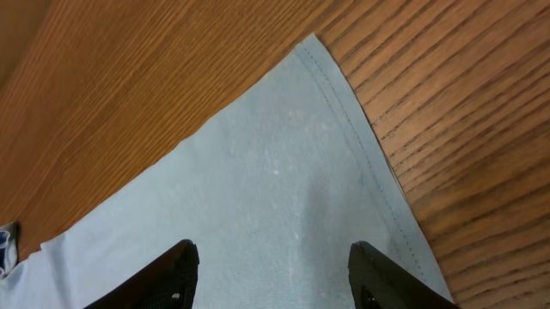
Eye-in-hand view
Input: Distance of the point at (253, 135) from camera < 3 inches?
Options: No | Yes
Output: No
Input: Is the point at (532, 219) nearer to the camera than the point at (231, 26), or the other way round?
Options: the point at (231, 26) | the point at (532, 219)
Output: the point at (532, 219)
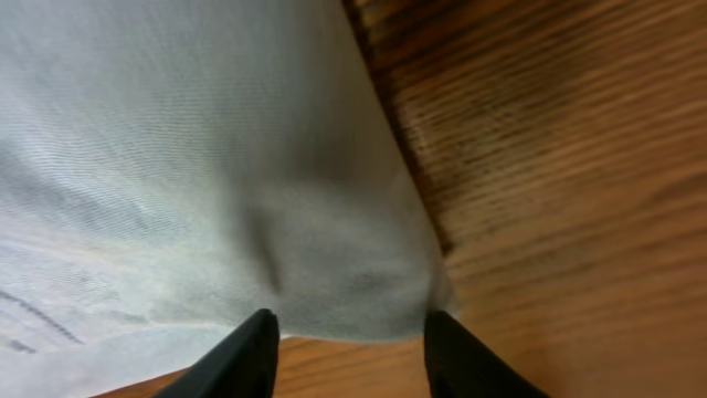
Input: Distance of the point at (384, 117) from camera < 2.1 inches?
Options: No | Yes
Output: No
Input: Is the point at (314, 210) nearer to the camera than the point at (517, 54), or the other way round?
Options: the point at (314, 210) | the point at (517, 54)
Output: the point at (517, 54)
